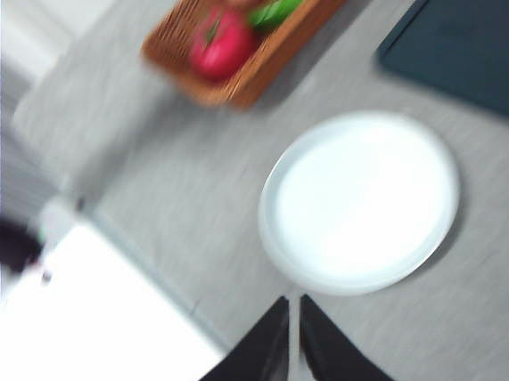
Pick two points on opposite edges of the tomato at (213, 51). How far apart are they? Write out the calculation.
True span ≈ 8.9 cm
Edge pixels: (196, 71), (243, 19)
Span in the image = √((243 - 196)² + (71 - 19)²) = 70 px
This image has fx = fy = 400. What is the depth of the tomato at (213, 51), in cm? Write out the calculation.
Depth = focal length × true span / span in the image = 400 × 8.9 / 70 = 50.9 cm
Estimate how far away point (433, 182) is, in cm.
36.9
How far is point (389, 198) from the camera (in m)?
0.38
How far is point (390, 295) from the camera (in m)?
0.35
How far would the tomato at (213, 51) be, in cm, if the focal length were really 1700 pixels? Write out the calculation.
Depth = focal length × true span / span in the image = 1700 × 8.9 / 70 = 216.1 cm
